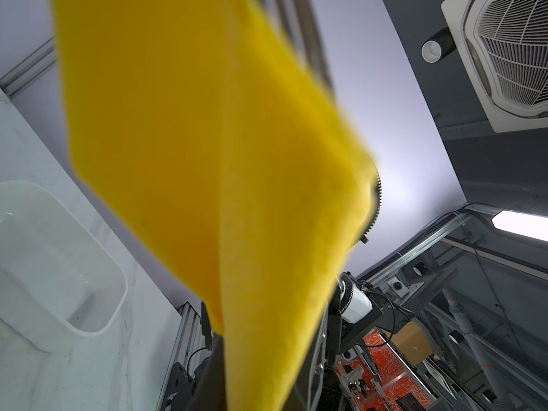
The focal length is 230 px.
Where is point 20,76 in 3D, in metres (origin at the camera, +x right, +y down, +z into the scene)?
(-0.637, -0.303, 0.507)

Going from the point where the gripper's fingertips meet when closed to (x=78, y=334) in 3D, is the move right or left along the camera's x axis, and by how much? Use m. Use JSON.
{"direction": "left", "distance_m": 0.247}

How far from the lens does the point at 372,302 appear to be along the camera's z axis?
41.9 centimetres

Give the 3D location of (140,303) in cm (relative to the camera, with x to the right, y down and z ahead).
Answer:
(-31.7, 21.7, 51.8)

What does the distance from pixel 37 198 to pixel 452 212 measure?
1.083 metres

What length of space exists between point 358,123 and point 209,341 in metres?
0.722

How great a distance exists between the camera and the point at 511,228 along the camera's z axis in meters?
0.660

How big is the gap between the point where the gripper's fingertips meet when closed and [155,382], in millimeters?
493

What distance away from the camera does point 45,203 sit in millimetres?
354

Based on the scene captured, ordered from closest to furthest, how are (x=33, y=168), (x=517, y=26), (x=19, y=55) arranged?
(x=33, y=168) → (x=19, y=55) → (x=517, y=26)

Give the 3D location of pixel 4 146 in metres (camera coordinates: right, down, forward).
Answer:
(-0.534, -0.109, 0.398)

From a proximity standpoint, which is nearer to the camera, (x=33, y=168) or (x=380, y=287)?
(x=33, y=168)

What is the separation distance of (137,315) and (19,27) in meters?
0.641

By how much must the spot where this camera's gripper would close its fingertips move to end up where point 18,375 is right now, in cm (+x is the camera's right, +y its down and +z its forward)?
(-29.8, 14.3, 15.5)

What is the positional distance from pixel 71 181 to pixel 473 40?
2255mm

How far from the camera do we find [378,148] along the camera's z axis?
2.421ft

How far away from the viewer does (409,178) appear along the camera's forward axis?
777 mm

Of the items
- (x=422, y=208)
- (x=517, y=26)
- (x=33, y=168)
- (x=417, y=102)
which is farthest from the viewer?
(x=517, y=26)

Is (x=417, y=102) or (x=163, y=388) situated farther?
(x=417, y=102)

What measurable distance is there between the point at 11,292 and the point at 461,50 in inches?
94.26

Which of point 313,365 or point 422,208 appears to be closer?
point 313,365

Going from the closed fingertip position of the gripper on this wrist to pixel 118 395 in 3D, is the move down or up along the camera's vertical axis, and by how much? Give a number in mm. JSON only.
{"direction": "down", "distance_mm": 238}

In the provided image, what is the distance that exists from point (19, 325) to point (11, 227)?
0.159 m

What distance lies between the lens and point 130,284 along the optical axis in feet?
1.704

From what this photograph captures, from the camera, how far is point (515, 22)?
138.6 centimetres

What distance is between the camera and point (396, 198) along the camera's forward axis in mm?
784

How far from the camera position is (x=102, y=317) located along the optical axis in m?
0.351
